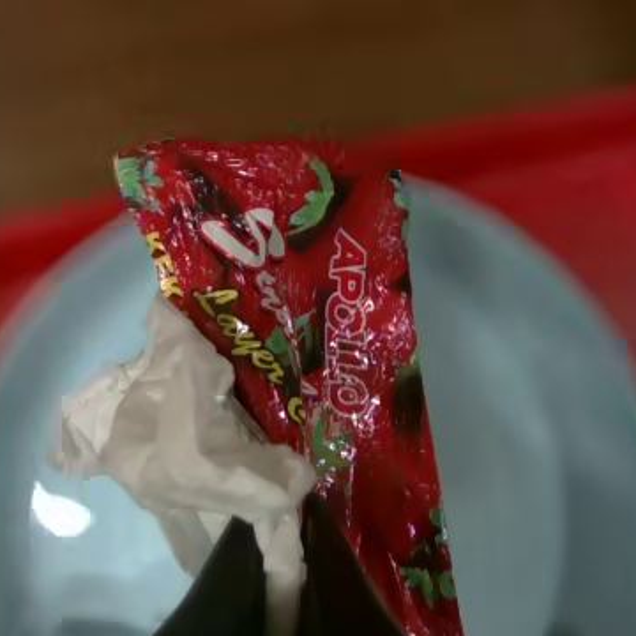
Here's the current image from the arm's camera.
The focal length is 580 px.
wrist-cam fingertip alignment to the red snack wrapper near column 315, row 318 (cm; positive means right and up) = [0.5, 3.1]
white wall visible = False.
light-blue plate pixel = column 553, row 477
